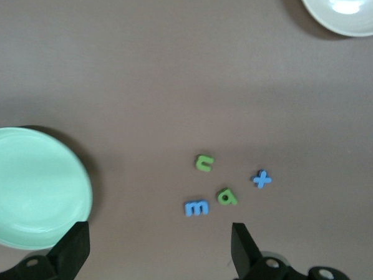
<question>lateral offset of the green plate at (27, 187) from the end effector's fingertips. In m, please. Answer in JSON. Count right as positive.</question>
<answer>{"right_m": -0.222}</answer>
<question>Robot, how far forward along the tool axis is the green plate at (27, 187) from your fingertips, in m? Answer in JSON.</question>
<answer>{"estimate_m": 0.210}</answer>
